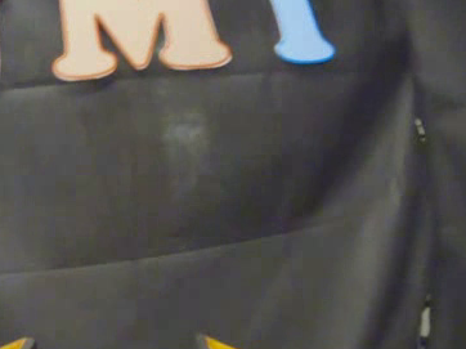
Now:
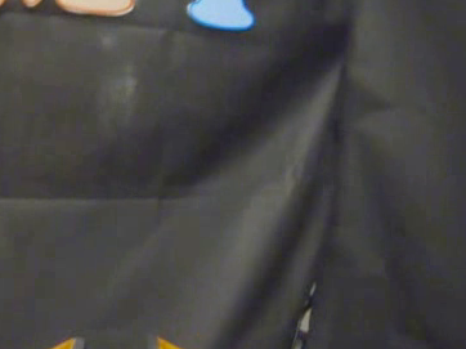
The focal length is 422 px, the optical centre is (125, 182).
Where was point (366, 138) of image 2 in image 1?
[447, 137]
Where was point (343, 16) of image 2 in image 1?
[401, 27]
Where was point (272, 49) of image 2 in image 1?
[354, 73]
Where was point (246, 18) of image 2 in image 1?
[327, 49]
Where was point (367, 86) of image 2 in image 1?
[436, 89]
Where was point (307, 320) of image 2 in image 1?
[426, 320]
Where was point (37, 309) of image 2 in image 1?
out of view
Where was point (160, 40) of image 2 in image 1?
[260, 84]
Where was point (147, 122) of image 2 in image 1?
[266, 163]
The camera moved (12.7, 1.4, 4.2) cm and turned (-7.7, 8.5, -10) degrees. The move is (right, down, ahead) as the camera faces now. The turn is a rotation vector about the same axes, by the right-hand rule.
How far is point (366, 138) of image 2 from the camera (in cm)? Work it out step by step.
Same point in image 1: (447, 137)
Lens distortion: too large to triangulate
Estimated depth ≈ 85.1 cm
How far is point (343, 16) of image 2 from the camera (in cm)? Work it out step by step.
Same point in image 1: (401, 27)
Lens distortion: too large to triangulate
Estimated depth ≈ 84.2 cm
